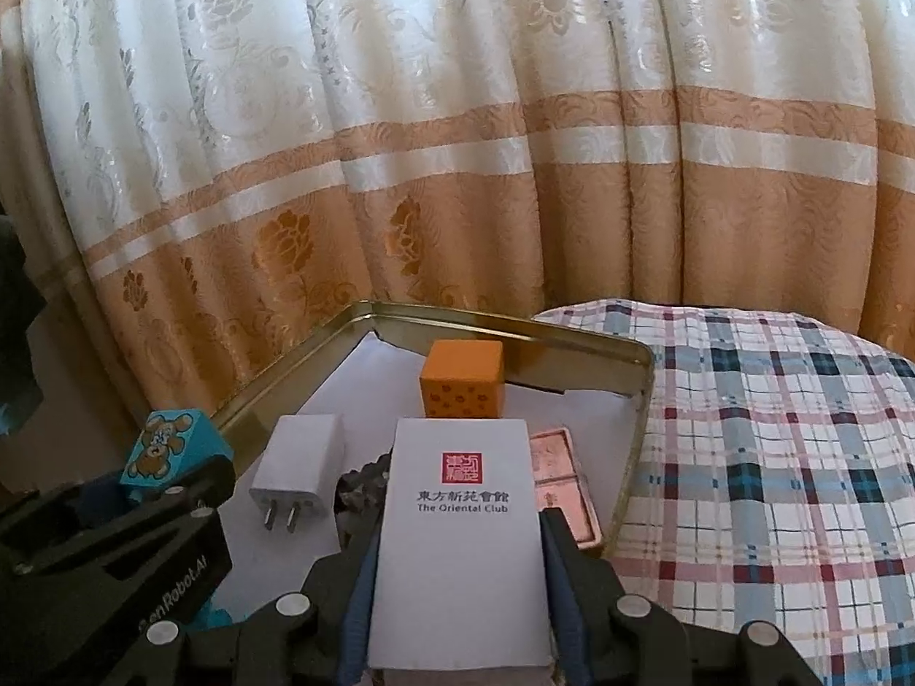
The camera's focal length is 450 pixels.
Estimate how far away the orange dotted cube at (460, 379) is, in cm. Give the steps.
True size ≈ 4.3 cm
Edge pixels: (419, 379), (504, 379)
Size in the image = 504 - 419 = 85 px
Distance from the camera = focal length · true size / size in the image = 450 · 4.3 / 85 = 22.8 cm
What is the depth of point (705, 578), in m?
0.16
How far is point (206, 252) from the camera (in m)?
0.54
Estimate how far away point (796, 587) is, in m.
0.14
